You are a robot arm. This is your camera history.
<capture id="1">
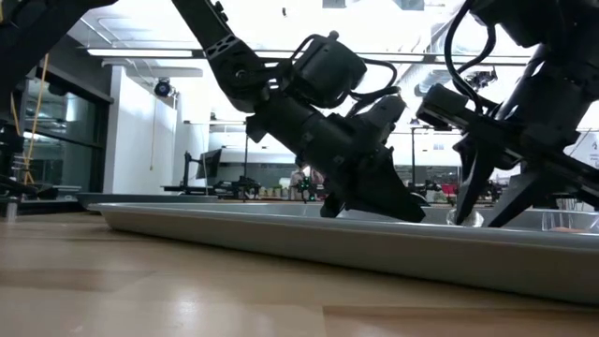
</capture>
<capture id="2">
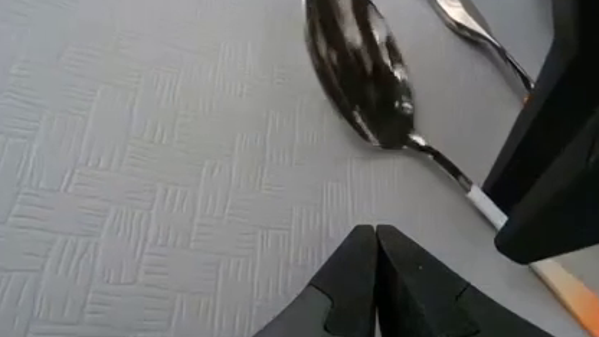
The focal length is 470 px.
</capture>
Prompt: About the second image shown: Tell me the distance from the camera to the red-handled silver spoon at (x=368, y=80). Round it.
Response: 14 centimetres.

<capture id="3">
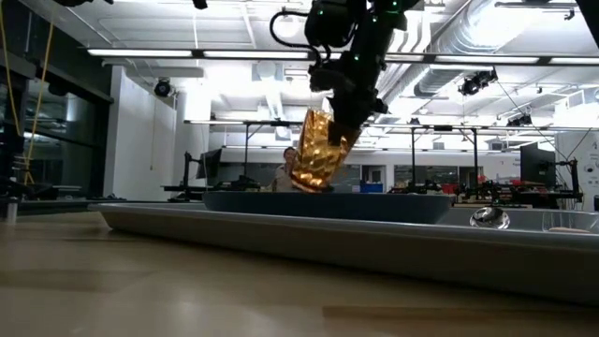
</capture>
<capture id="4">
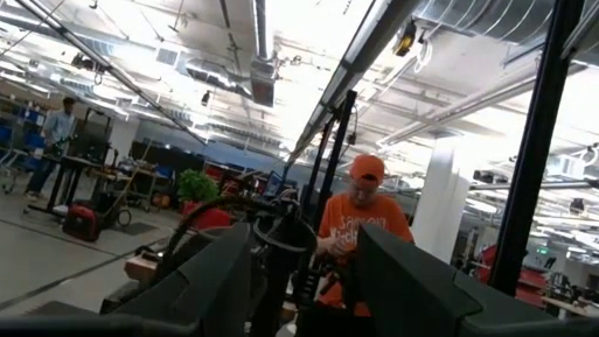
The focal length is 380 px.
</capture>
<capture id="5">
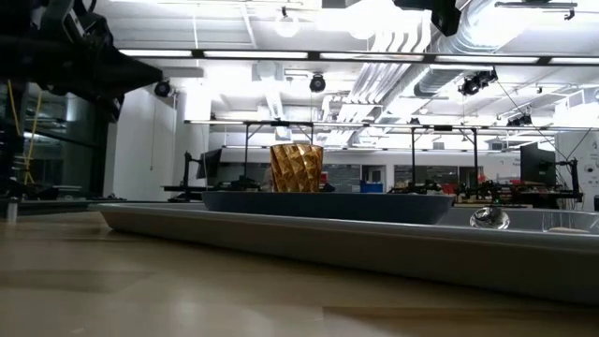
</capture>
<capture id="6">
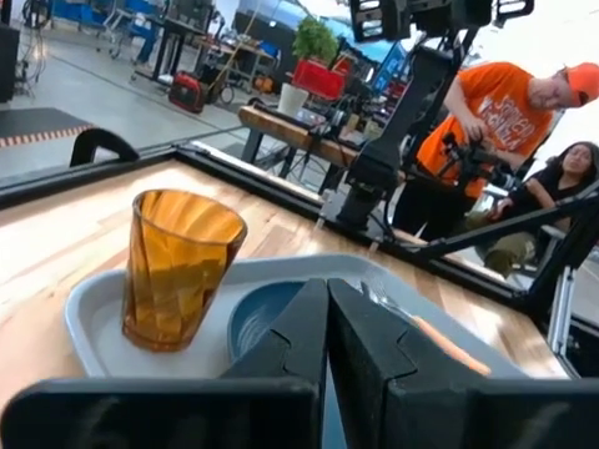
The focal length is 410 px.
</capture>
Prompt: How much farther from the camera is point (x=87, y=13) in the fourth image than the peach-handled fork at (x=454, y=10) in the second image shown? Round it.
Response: 475 centimetres.

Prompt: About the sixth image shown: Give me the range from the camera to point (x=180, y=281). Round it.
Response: 30 centimetres.

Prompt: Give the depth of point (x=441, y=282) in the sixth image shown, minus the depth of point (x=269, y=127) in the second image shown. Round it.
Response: 61 centimetres.

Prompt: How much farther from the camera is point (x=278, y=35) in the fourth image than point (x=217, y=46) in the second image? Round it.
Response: 407 centimetres.

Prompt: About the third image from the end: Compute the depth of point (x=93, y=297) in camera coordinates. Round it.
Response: 319 centimetres.

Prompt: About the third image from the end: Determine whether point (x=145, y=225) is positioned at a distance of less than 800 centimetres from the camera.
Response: Yes.

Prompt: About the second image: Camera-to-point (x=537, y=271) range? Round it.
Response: 15 centimetres.

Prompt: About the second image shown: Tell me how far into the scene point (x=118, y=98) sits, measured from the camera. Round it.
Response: 11 centimetres.

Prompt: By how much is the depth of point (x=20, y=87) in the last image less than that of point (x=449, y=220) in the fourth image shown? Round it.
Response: 170 centimetres.

